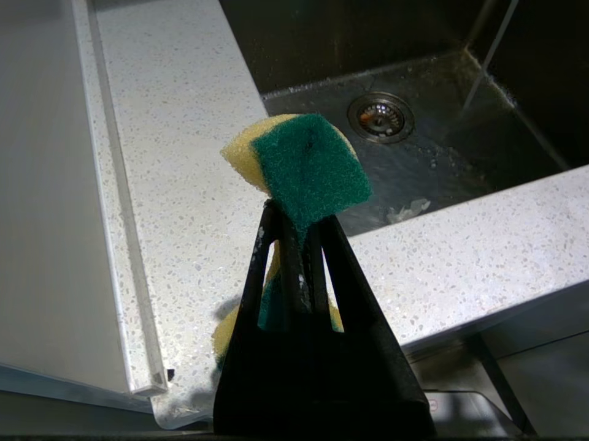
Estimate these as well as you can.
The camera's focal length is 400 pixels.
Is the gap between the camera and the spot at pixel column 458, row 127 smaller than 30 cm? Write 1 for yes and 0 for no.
0
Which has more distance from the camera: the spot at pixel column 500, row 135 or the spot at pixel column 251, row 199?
the spot at pixel column 500, row 135
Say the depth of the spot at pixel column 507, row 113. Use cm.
about 75.0 cm
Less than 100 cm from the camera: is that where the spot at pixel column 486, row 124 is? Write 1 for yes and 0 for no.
1
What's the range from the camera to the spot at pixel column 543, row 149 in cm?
about 71.4 cm
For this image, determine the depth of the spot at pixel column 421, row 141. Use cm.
about 71.0 cm
